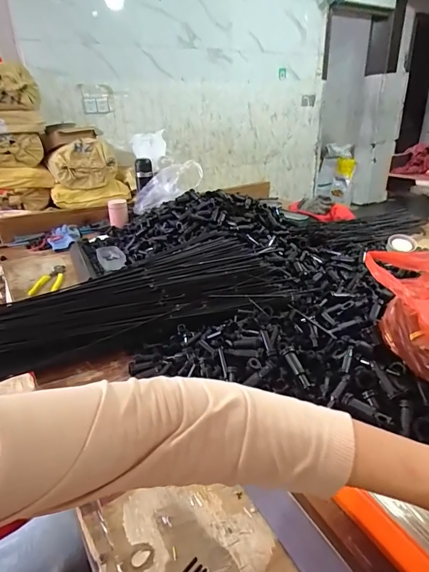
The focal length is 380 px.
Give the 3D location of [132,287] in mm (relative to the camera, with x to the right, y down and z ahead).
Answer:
(-149, 3, 692)

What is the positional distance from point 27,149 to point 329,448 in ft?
7.58

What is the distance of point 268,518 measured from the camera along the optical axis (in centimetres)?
39.8

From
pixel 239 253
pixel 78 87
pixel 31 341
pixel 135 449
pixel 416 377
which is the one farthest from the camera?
pixel 78 87

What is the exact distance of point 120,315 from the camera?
65.5cm

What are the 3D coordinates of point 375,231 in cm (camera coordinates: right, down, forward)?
(47.6, -16.0, 111.7)

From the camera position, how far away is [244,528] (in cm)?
39.0

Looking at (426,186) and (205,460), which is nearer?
(205,460)

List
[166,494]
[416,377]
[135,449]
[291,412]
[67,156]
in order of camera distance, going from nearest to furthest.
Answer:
1. [135,449]
2. [291,412]
3. [166,494]
4. [416,377]
5. [67,156]

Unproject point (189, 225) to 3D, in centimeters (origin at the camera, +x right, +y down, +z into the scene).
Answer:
(-6.6, -16.1, 100.9)

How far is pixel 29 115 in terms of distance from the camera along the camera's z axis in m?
2.13

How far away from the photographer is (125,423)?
10.53 inches

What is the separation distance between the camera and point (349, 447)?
0.28 meters

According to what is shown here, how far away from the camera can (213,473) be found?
290 mm

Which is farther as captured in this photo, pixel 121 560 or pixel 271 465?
pixel 121 560

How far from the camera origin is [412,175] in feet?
7.23

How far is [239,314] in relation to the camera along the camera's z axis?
0.66 m

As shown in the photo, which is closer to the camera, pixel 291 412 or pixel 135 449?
pixel 135 449

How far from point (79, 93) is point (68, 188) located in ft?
2.65

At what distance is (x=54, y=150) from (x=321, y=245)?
1682 mm

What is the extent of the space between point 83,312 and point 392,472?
523 mm

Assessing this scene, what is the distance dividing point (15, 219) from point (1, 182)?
107.5 centimetres

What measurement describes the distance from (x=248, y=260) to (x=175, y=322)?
0.651 ft
